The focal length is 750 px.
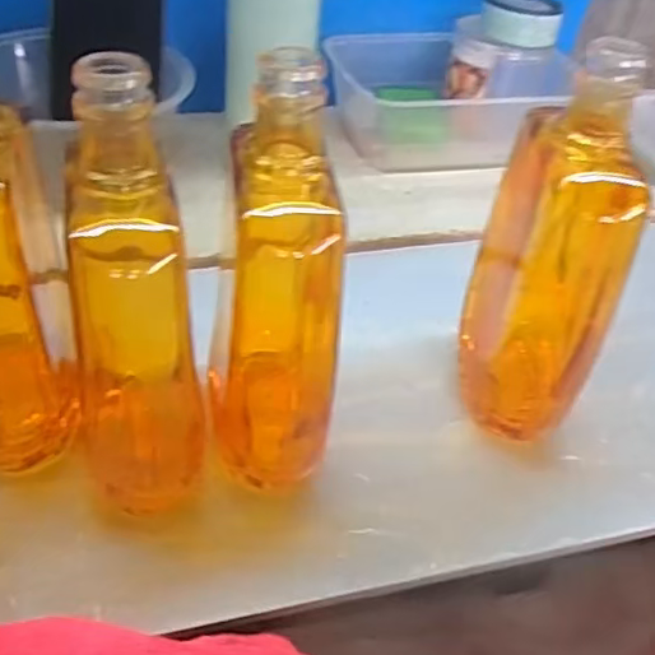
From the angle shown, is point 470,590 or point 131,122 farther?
point 470,590

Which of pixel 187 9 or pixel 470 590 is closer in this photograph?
pixel 470 590

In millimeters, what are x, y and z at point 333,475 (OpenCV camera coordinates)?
(3, 73, 374)

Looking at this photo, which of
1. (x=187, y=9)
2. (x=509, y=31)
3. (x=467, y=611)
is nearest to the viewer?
(x=467, y=611)

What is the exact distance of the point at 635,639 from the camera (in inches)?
18.02

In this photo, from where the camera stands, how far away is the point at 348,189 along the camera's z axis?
582 millimetres

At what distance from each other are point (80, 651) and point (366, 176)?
1.375ft

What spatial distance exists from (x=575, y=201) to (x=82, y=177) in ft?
0.664

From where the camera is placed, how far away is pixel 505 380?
37.7 centimetres

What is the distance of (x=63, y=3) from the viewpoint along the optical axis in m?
0.493

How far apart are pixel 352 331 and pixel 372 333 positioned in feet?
0.047

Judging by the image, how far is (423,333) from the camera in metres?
0.496

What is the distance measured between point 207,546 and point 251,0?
347mm

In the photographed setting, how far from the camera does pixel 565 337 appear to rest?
0.362 metres

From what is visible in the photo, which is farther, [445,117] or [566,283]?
[445,117]

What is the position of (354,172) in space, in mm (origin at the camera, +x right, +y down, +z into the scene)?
(22, -124, 600)

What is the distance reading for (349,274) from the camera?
48.3 centimetres

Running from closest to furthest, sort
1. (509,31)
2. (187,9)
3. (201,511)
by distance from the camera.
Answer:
(201,511) < (187,9) < (509,31)

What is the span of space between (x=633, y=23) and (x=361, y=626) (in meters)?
0.616

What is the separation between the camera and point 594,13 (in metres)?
0.701

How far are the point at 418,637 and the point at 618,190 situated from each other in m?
0.282

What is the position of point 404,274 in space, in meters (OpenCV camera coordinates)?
(0.050, -0.035, 0.493)

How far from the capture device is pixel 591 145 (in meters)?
0.334
